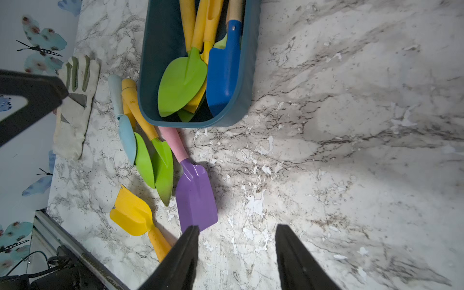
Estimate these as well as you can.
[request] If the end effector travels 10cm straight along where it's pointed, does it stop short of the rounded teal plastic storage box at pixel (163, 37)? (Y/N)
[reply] Y
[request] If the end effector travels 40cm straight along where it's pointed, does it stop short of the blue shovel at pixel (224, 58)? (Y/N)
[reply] N
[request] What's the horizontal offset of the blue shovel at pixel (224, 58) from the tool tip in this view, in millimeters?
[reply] left by 12mm
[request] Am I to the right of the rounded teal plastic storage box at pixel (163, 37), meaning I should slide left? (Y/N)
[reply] Y
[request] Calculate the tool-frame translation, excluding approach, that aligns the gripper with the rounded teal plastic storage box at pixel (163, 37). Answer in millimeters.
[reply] left by 112mm / up by 113mm
